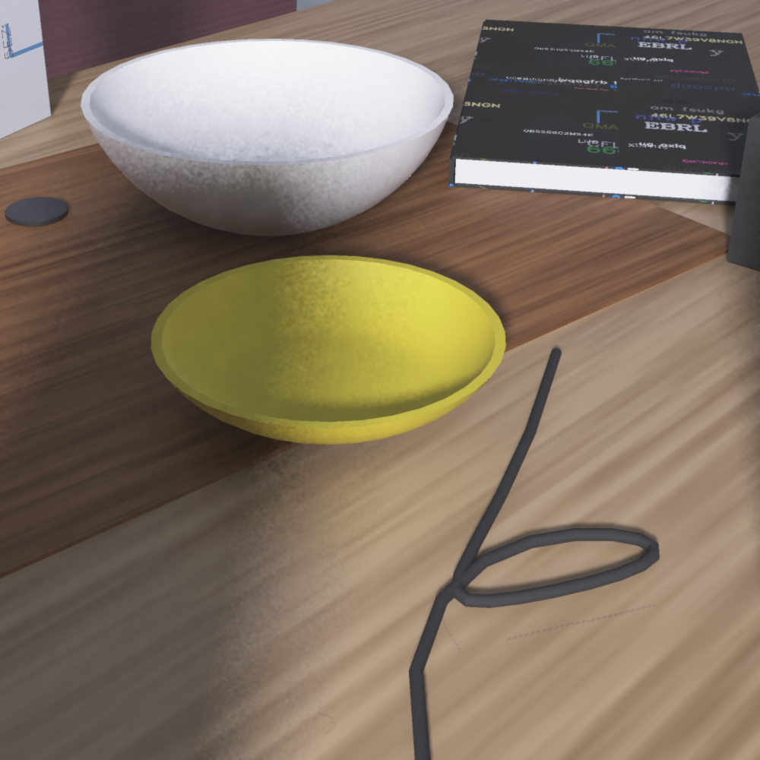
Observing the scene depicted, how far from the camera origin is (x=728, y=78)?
620mm

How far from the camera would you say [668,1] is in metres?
0.777

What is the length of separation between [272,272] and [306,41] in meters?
0.162

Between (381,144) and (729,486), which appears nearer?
(729,486)

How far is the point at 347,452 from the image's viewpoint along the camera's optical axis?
0.384 meters

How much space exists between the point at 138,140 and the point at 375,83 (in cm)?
9.6

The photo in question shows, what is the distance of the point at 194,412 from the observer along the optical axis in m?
0.398

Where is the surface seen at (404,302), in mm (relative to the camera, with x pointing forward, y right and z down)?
(432, 8, -24)

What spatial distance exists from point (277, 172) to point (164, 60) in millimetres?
122

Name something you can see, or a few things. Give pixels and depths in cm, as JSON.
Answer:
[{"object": "coin", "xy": [36, 211], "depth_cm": 51.1}]

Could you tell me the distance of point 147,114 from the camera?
0.536m

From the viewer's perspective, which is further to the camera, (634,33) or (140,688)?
(634,33)

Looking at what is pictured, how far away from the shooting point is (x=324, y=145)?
554mm

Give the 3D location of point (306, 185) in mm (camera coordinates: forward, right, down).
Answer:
(457, -24, -64)

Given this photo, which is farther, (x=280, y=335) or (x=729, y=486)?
(x=280, y=335)

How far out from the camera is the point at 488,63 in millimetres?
633

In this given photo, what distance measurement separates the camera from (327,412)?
39.1 cm

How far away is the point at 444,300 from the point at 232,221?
9.2 cm
